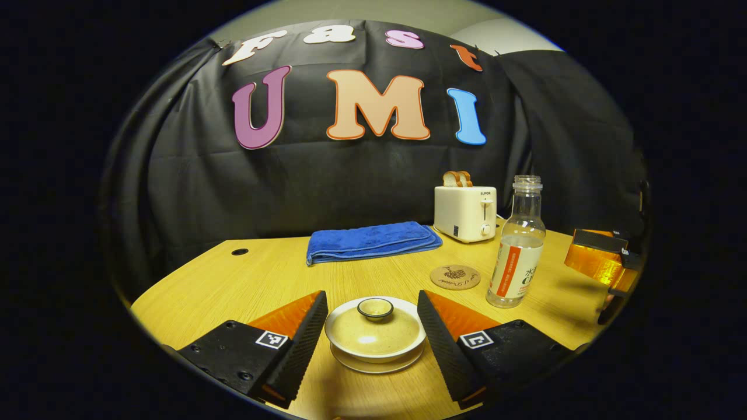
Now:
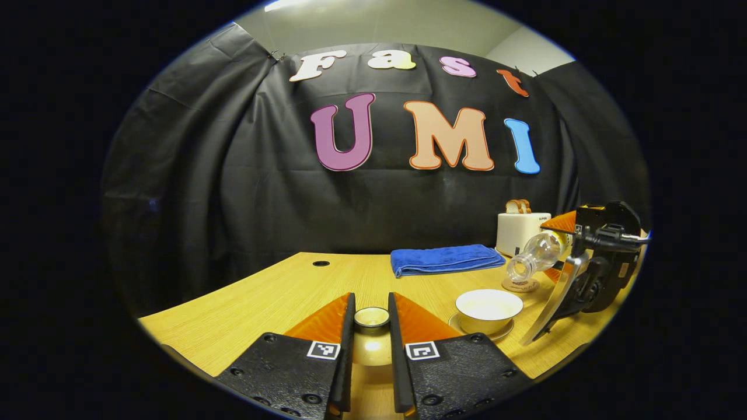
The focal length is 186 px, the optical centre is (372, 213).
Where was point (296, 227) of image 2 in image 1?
[218, 215]
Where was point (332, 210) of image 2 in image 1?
[250, 193]
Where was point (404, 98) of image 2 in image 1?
[330, 68]
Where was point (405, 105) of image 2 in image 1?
[328, 74]
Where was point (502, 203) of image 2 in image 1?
[439, 176]
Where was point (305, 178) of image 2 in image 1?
[223, 161]
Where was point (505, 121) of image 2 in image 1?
[448, 91]
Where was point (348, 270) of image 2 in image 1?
[263, 258]
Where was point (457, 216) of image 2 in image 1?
[386, 191]
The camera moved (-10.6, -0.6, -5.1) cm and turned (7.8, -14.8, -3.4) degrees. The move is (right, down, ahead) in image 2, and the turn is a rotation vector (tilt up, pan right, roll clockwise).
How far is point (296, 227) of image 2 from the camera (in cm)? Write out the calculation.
Same point in image 1: (218, 215)
Lens distortion: too large to triangulate
Estimated depth ≈ 64.1 cm
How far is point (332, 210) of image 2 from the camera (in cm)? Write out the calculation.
Same point in image 1: (250, 193)
Lens distortion: too large to triangulate
Estimated depth ≈ 65.0 cm
